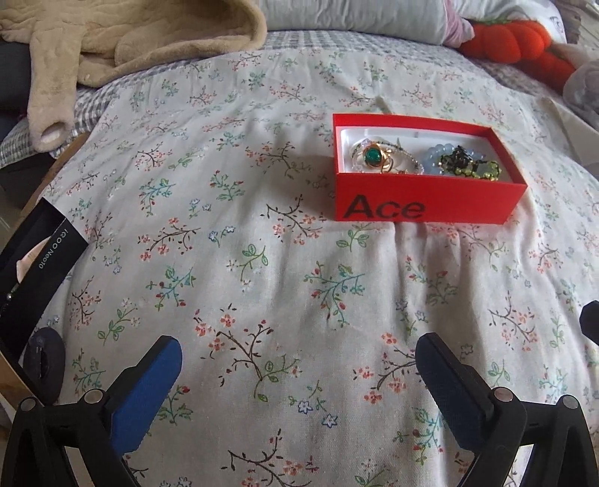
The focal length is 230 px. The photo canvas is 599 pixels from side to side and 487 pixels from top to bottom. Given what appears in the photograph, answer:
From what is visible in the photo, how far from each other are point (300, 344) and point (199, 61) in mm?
532

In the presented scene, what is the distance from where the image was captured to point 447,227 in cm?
22.9

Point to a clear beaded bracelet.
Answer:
[406,163]

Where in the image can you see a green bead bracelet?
(484,170)

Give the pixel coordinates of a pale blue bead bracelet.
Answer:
[432,159]

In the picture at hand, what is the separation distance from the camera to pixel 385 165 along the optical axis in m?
0.23

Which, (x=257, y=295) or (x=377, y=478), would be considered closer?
(x=377, y=478)

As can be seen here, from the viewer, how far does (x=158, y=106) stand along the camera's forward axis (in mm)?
440

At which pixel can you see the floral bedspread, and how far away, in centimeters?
[261, 262], 22.0 centimeters

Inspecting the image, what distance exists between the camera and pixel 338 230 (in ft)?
0.79

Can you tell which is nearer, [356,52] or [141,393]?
[141,393]

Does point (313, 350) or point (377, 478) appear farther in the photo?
point (313, 350)

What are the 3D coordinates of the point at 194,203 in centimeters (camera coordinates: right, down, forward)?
(-10.5, -4.8, 25.7)

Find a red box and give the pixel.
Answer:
[427,203]

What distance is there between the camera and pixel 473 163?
8.42 inches

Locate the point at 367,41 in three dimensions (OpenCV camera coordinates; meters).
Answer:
(0.159, -0.496, 0.498)

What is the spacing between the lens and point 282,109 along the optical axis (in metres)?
0.38

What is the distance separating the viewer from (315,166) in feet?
0.93

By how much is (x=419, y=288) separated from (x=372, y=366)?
7.5 centimetres

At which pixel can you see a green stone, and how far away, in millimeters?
(372,155), 225 millimeters

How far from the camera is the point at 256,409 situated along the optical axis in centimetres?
15.4

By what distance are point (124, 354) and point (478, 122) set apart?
57.2cm

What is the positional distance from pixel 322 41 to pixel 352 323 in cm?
56.6
